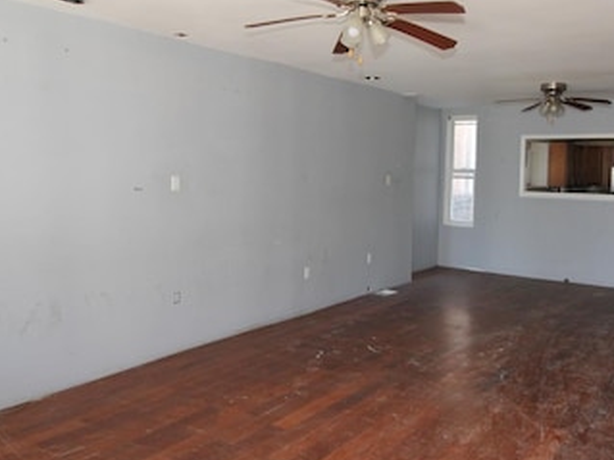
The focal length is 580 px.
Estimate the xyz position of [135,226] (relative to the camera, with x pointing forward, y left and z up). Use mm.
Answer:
(4191, 1129, 27)

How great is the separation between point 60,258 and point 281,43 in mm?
2064

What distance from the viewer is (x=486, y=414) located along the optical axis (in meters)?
3.23

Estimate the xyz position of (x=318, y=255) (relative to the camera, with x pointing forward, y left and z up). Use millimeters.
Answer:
(5742, -145, -244)

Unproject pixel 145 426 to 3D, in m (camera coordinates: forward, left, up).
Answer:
(3.28, 0.83, -1.05)

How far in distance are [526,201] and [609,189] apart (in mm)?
1202

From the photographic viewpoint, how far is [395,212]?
6735 mm

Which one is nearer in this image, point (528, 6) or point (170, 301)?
point (528, 6)

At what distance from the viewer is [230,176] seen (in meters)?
4.81

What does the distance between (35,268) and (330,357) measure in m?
1.99

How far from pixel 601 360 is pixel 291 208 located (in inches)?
114

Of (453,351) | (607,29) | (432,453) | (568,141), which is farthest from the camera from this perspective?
(568,141)

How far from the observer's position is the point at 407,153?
681 cm

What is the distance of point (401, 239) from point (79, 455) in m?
4.60

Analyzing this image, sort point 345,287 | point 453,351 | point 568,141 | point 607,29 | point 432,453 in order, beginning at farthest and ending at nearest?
point 568,141 → point 345,287 → point 453,351 → point 607,29 → point 432,453

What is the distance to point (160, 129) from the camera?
4.28 m

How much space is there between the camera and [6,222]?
3.56 m

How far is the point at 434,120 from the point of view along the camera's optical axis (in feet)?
26.2

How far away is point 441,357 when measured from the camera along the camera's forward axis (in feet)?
14.0

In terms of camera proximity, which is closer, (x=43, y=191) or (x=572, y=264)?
(x=43, y=191)

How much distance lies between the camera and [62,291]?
3826mm

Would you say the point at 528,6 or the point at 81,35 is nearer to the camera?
the point at 528,6

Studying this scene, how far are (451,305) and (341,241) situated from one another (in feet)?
4.33
